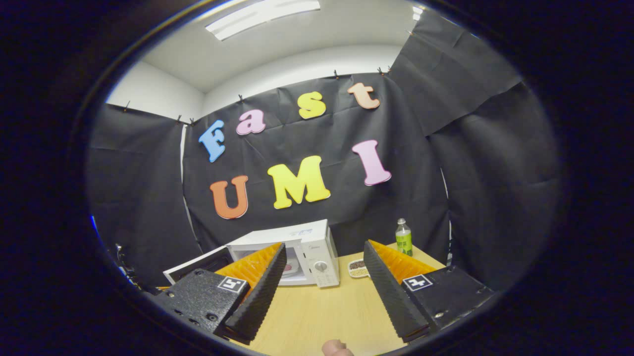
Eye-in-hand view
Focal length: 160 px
Prompt: Nearer to camera: the microwave @ (317, 247), or point (242, 74)? Answer in a sentence.
Response: Of the microwave @ (317, 247) and point (242, 74), the one in front from the camera's view is the microwave @ (317, 247).

Prompt: Estimate how far from the lens point (292, 109) is. Report lengths in centimetres. Round it. Answer in a sentence.
Response: In camera coordinates, point (292, 109) has a depth of 97 cm.

Prompt: What depth would a depth sensor at the camera report for point (199, 242) (centimetres)? Round it. Answer in a sentence.
Response: The depth of point (199, 242) is 81 cm.

Prompt: I need to know which is nearer the camera, point (312, 253) or point (444, 213). Answer in a sentence.
Response: When point (312, 253) and point (444, 213) are compared by distance to the camera, the closer is point (312, 253).

Prompt: Depth comparison between point (322, 255) and point (221, 97): which is farther? Answer in a sentence.
Response: Comparing how far point (322, 255) and point (221, 97) are from the camera, the farther is point (221, 97).

